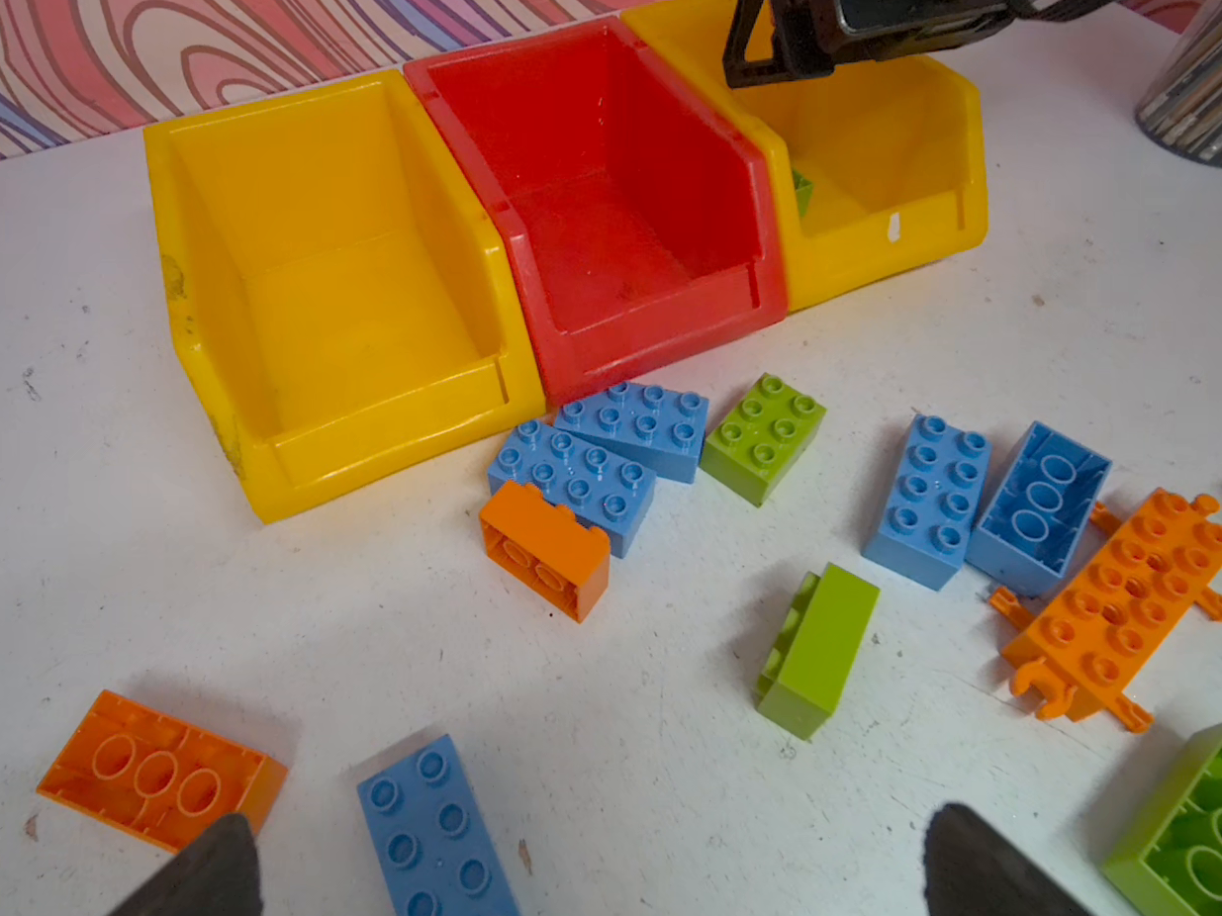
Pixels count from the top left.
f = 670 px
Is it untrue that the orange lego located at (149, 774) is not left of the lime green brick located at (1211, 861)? yes
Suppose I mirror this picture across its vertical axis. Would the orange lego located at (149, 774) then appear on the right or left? right
